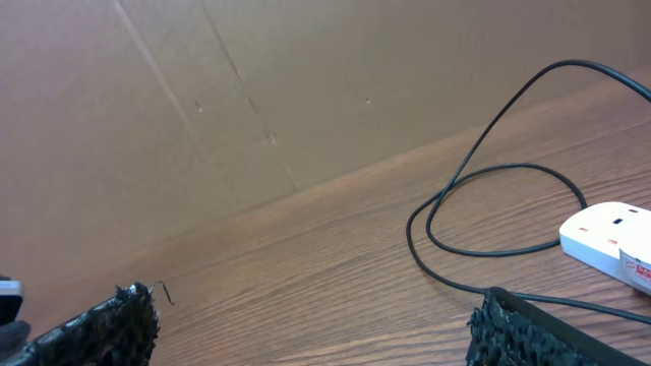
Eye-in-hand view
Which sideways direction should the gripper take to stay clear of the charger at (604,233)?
Left.
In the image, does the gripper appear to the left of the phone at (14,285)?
No.
